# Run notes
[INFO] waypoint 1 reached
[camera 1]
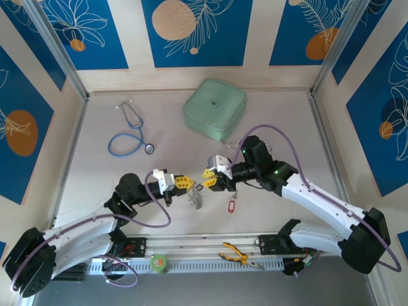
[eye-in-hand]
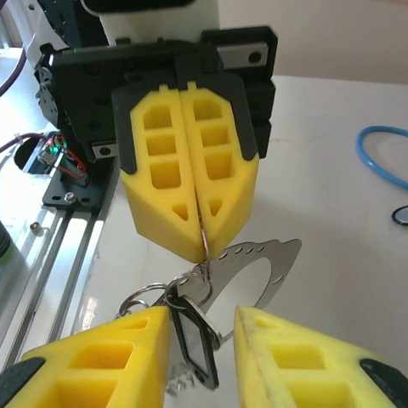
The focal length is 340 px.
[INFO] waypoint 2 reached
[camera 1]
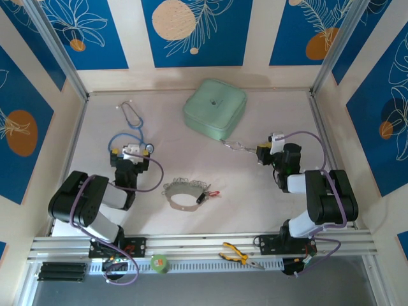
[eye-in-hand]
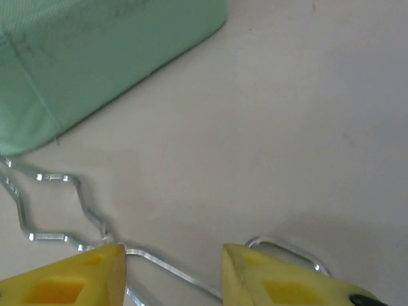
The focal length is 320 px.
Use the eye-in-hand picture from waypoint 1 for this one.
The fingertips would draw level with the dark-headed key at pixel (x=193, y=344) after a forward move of 2.1 centimetres.
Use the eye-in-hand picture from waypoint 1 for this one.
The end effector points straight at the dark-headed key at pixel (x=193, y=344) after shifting 0.3 centimetres to the left and 3.3 centimetres down.
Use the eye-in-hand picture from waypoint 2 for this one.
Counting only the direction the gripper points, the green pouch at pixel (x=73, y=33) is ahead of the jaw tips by 14.1 centimetres.
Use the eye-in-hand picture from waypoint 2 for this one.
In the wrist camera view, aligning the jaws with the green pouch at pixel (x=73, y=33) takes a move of 6.3 centimetres to the left and 4.6 centimetres up.
